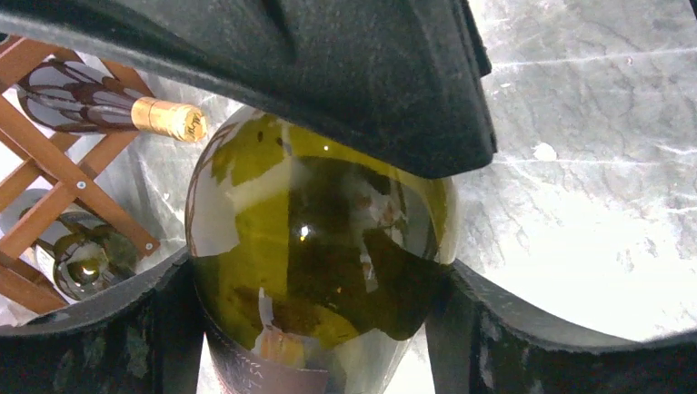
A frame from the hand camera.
> the point at (61, 185) or the point at (68, 327) nearer to camera
Use a full sentence.
The nearer to the camera, of the point at (61, 185) and the point at (68, 327), is the point at (68, 327).
> which of the point at (502, 129) and the point at (134, 338) does the camera see from farther away
Use a full sentence.
Seen from the camera, of the point at (502, 129) and the point at (134, 338) the further one is the point at (502, 129).
> Along the viewing direction, how far away is the point at (321, 258)? Use a full sentence.
From the look of it, the point at (321, 258) is 8.7 cm from the camera.
> Out of the point at (696, 290) and the point at (77, 290), which is closer in? Use a full sentence.
Of the point at (696, 290) and the point at (77, 290), the camera is closer to the point at (696, 290).
> how far between the point at (696, 290) and the point at (321, 258)
Use a full sentence.
The real-world distance between the point at (696, 290) and the point at (321, 258) is approximately 19.2 cm.
> Distance, the point at (68, 327) to the point at (502, 129)? Use a full sentence.
As the crow flies, the point at (68, 327) to the point at (502, 129) is 21.7 cm.
> How far off is the point at (77, 290) from the point at (61, 185)? Reply in plain English.
Straight-line distance, the point at (61, 185) to the point at (77, 290): 10.2 cm.
